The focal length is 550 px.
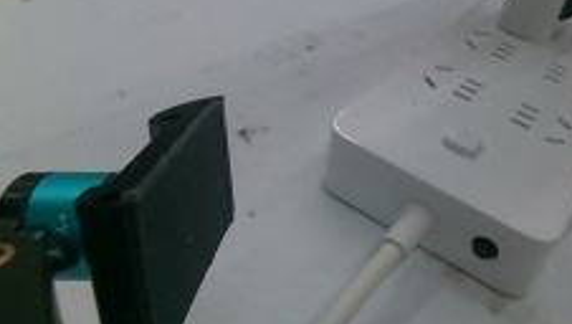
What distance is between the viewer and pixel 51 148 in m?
0.22

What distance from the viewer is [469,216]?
0.560 feet

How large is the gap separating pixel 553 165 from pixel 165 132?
0.15m

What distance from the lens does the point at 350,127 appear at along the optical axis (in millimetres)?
193

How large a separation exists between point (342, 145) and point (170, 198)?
0.12 metres

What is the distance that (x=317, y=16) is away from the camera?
31.1 centimetres

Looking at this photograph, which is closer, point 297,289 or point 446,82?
point 297,289

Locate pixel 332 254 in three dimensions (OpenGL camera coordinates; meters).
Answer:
(0.017, -0.031, -0.191)

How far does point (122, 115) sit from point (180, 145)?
0.534 ft

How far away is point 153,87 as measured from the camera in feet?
0.83

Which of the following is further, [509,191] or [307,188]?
[307,188]

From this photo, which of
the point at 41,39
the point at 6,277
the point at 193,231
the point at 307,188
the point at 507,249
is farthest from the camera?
the point at 41,39

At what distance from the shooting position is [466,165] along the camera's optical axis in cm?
18.2

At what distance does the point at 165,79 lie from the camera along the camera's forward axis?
0.849 ft

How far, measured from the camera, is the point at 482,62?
0.759 feet

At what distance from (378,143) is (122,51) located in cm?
14.5

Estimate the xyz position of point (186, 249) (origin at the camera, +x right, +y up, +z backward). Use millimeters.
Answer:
(-15, -13, -88)

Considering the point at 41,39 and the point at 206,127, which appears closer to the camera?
the point at 206,127

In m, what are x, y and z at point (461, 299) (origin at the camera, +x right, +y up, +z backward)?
(0.058, -0.046, -0.178)

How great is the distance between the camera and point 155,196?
0.253 feet

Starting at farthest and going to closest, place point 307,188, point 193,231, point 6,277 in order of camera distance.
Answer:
1. point 307,188
2. point 193,231
3. point 6,277

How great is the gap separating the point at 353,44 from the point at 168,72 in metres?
0.10

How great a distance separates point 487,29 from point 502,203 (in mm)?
118
